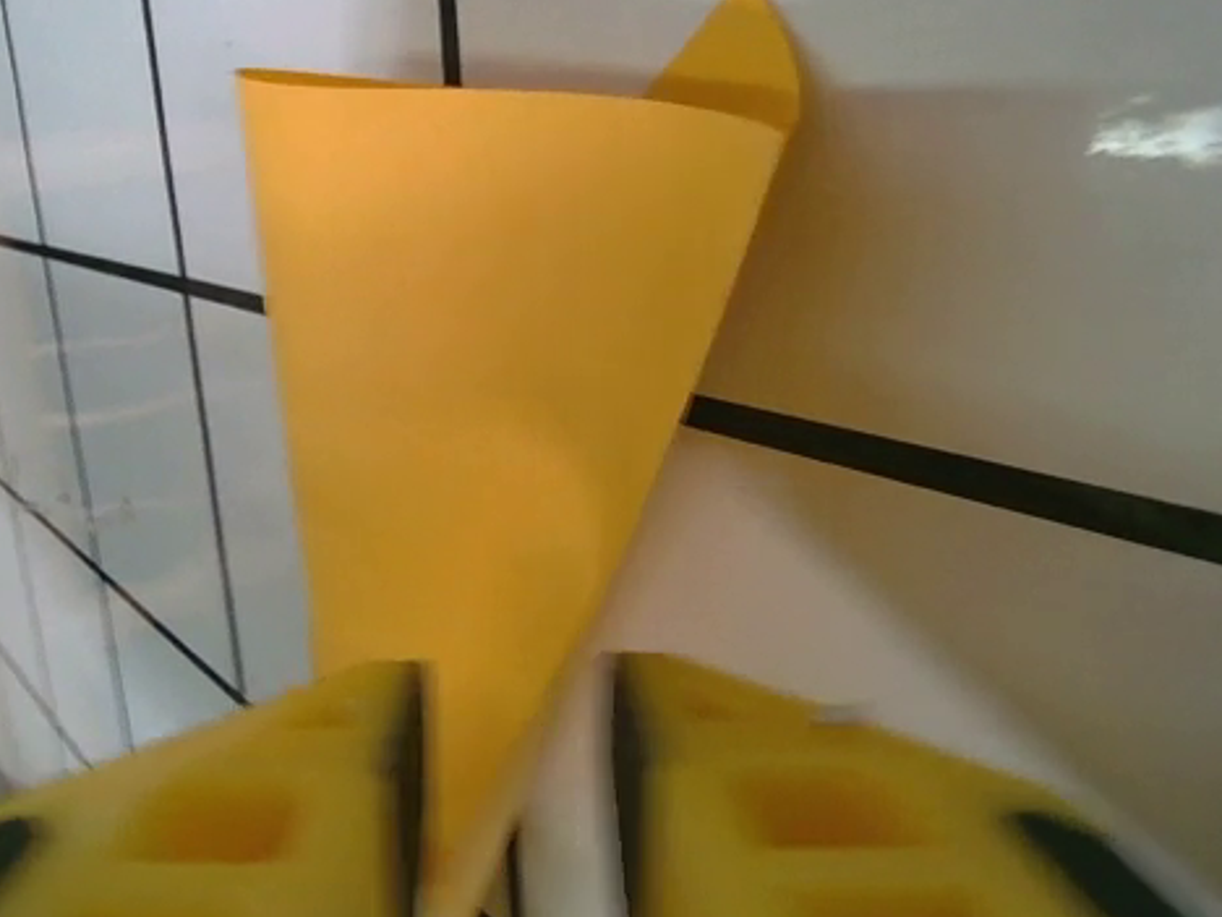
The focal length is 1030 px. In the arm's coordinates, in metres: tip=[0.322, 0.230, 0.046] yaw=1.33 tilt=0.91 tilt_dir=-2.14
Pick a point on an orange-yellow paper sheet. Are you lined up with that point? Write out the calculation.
Orange-yellow paper sheet: pixel (500, 267)
Going straight down, the gripper lands at: (750, 597)
Error right in the picture ~ -0.026 m
Error up in the picture ~ 0.035 m
Picture right, in the arm's axes = (cos(yaw), sin(yaw)) = (cos(1.33), sin(1.33)) = (0.238, 0.971)
Picture up, in the arm's axes = (-sin(yaw), cos(yaw)) = (-0.971, 0.238)
Move = error right * picture right + error up * picture up = -0.026 * (0.238, 0.971) + 0.035 * (-0.971, 0.238) = (-0.040, -0.017) m
Target = tip + move = (0.322, 0.230) + (-0.040, -0.017) = (0.282, 0.213) m
Length of the move = sqrt((-0.040)**2 + (-0.017)**2) = 0.043 m
Lined up (within 0.02 m)? 0.043 >= 0.02, so no
